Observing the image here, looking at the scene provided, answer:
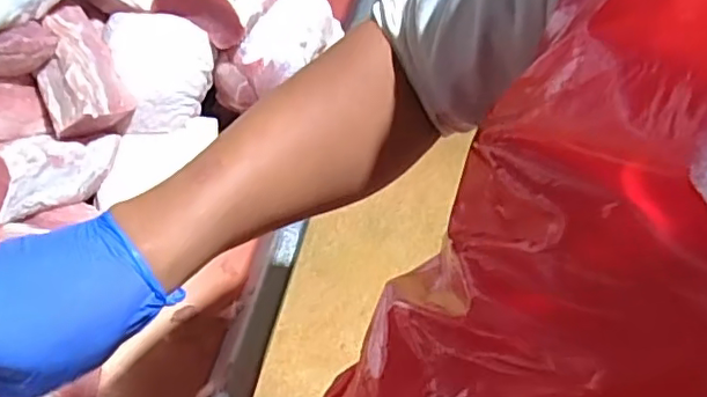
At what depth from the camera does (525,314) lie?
232 millimetres

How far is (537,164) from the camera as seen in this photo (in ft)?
0.793

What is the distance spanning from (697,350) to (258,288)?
47.6cm

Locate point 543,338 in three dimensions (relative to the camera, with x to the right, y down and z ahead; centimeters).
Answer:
(5.6, 4.2, 22.3)

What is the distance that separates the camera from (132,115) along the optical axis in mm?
677

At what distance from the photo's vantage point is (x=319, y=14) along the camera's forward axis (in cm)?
81.1

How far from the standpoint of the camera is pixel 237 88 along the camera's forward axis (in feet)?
2.431

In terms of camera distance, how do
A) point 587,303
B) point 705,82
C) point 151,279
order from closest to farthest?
point 705,82 < point 587,303 < point 151,279

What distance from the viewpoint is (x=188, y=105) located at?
713 mm

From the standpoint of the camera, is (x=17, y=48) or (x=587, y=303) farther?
(x=17, y=48)

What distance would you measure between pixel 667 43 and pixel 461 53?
0.174m

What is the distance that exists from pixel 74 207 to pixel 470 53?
44.3cm

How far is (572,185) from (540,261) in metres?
0.027

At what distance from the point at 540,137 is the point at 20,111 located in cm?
53.9

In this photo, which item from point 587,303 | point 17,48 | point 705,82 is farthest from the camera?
point 17,48

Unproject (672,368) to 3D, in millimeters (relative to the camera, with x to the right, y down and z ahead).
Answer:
(77, 41, 186)

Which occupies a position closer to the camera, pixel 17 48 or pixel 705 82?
pixel 705 82

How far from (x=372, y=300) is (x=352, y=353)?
144 millimetres

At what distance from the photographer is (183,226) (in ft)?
1.061

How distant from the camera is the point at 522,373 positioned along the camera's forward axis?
22.5 cm

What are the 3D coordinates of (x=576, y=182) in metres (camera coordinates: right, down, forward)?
(0.067, -0.006, 0.223)

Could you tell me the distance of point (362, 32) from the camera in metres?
0.400
